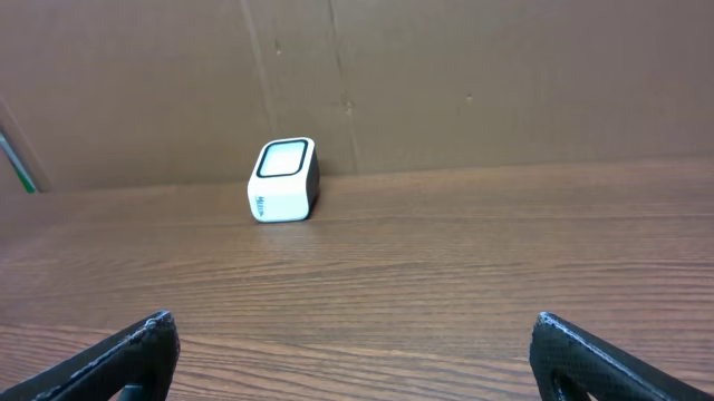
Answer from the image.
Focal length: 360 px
nearer the camera? the point at x=407, y=338 or the point at x=118, y=263 -> The point at x=407, y=338
nearer the camera? the point at x=522, y=346 or the point at x=279, y=22 -> The point at x=522, y=346
nearer the camera? the point at x=365, y=339 or the point at x=531, y=19 -> The point at x=365, y=339
